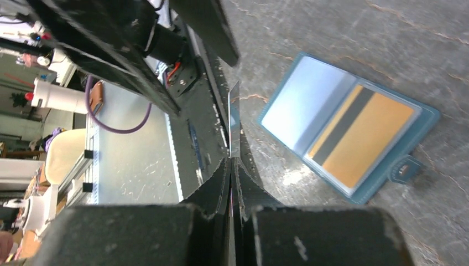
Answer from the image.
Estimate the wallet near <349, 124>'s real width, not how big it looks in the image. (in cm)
10.4 cm or so.

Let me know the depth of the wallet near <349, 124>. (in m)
Roughly 0.228 m.

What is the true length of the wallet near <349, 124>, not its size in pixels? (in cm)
Maybe 16.8 cm.

